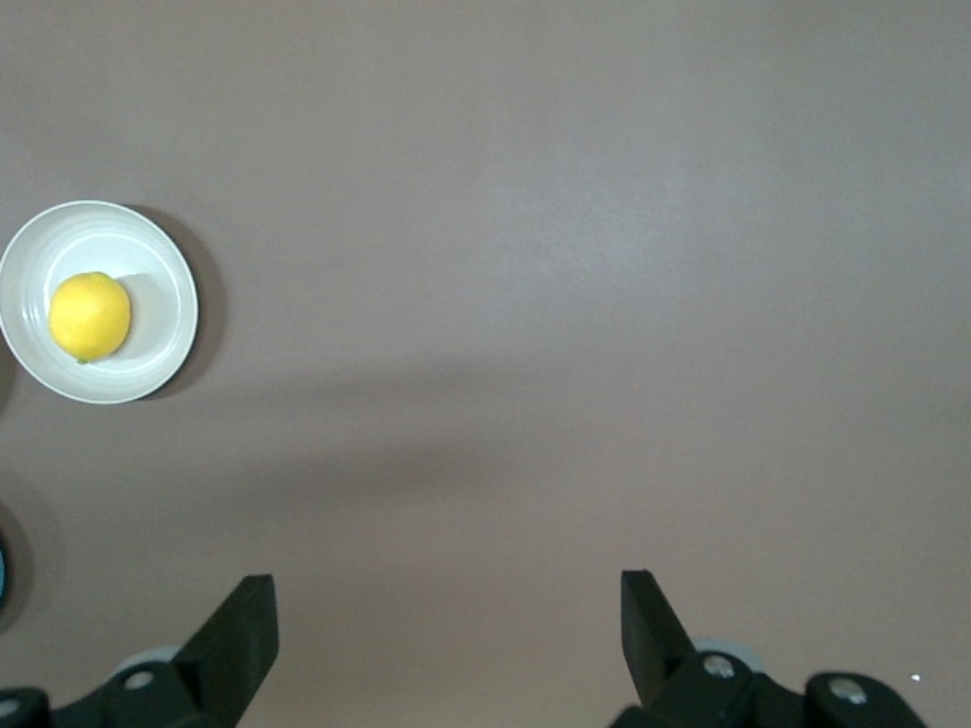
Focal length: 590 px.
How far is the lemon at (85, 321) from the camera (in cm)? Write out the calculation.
Actual size: about 7.8 cm
Endpoints: (64, 350), (116, 280)
Size in pixels = sqrt((116 - 64)^2 + (350 - 280)^2) = 87 px
Depth = focal length * actual size / size in pixels = 590 * 7.8 / 87 = 52.9 cm
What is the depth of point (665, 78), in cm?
55.4
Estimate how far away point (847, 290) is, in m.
0.57
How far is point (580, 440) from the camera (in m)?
0.60
